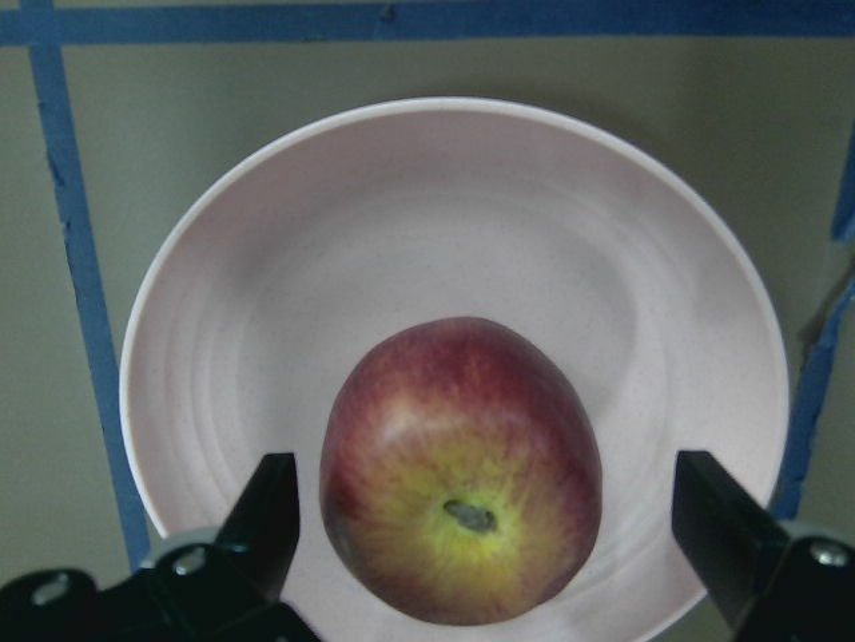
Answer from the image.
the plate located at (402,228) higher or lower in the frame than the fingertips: Higher
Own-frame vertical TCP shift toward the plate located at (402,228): Up
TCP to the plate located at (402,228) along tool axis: 4.0 centimetres
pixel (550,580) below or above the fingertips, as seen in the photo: Below
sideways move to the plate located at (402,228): Left by 2.3 centimetres
